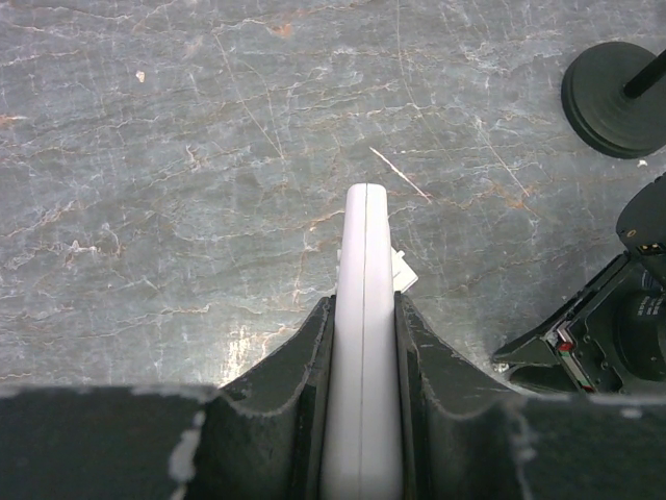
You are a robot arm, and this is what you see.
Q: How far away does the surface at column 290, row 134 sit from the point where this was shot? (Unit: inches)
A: Roughly 15.0 in.
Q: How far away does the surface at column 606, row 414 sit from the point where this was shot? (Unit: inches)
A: Roughly 1.3 in.
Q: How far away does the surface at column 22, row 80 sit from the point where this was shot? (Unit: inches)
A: Roughly 14.9 in.
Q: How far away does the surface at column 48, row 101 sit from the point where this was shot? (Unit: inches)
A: Roughly 14.9 in.
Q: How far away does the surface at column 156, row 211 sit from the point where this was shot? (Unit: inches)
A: Roughly 14.3 in.
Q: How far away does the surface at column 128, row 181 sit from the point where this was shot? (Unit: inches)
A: Roughly 14.4 in.
